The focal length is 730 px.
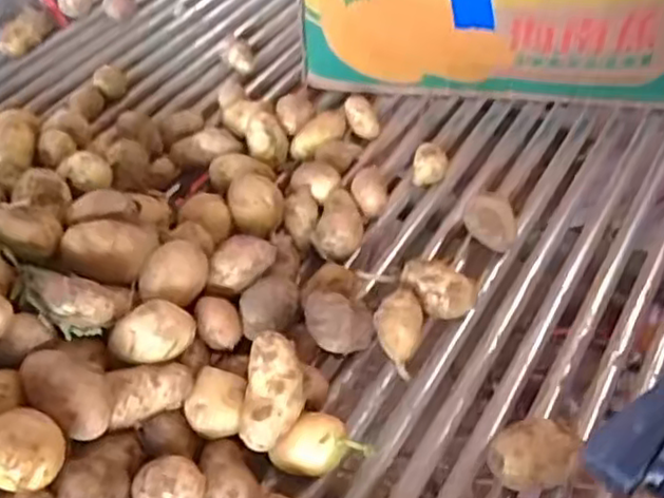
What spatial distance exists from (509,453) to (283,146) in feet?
1.34

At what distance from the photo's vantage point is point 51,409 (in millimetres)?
461

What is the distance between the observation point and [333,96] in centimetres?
85.4

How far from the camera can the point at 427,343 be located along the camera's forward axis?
61.1 cm

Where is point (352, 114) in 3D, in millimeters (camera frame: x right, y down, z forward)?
(23, -140, 776)

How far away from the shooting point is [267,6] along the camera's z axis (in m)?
0.97

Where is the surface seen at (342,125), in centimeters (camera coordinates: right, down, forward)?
(1.3, -12.7, 76.7)

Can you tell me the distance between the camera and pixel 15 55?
3.056 feet

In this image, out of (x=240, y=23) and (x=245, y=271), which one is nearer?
(x=245, y=271)

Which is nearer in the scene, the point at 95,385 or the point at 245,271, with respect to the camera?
the point at 95,385

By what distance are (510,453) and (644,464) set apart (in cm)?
16.3

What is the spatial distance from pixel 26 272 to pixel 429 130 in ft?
1.59

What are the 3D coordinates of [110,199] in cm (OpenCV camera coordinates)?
(-17.6, -3.8, 59.6)

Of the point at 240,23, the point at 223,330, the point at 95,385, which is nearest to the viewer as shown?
the point at 95,385

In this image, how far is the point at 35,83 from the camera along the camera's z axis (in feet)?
3.13

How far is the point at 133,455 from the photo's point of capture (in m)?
0.51

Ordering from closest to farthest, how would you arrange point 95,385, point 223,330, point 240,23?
1. point 95,385
2. point 223,330
3. point 240,23

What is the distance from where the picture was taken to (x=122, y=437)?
514 millimetres

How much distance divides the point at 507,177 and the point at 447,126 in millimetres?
116

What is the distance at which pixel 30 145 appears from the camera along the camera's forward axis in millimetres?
712

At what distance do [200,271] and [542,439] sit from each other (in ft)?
0.94

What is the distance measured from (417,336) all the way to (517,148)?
0.29 meters
